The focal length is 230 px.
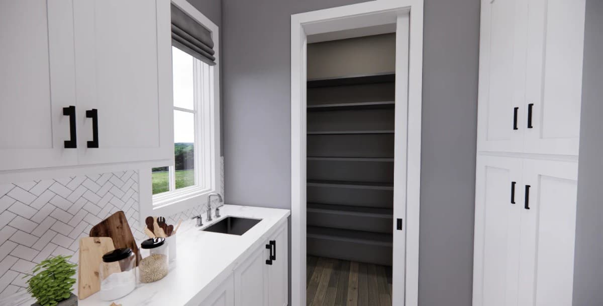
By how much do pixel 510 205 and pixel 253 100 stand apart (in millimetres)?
1761

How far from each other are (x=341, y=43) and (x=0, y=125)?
3.03 metres

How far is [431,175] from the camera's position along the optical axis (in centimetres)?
158

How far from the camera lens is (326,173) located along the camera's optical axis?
9.97ft

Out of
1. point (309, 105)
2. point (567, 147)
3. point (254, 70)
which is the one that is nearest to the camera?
point (567, 147)

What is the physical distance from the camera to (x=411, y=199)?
5.26 feet

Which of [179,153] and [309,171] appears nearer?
[179,153]

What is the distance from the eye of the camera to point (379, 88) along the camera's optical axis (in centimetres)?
281

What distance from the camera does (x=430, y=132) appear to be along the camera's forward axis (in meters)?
1.57

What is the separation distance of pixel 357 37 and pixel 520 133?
2.33 metres

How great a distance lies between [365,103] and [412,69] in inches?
35.4

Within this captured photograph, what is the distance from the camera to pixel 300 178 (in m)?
1.82

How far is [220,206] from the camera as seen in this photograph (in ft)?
5.82

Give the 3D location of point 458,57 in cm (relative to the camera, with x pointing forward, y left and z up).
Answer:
(151, -103, 62)

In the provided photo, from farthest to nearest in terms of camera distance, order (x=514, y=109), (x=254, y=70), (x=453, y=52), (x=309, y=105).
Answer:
(x=309, y=105)
(x=254, y=70)
(x=453, y=52)
(x=514, y=109)

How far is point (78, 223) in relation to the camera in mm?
952

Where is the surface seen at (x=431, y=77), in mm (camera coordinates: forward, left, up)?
(1553, -876, 508)

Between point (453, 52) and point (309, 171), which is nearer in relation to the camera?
point (453, 52)

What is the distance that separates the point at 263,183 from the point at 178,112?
0.83 metres

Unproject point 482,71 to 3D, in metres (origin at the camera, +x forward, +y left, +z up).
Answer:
(1.40, -1.10, 0.49)

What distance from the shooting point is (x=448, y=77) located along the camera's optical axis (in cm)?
153

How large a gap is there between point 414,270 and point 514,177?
902mm
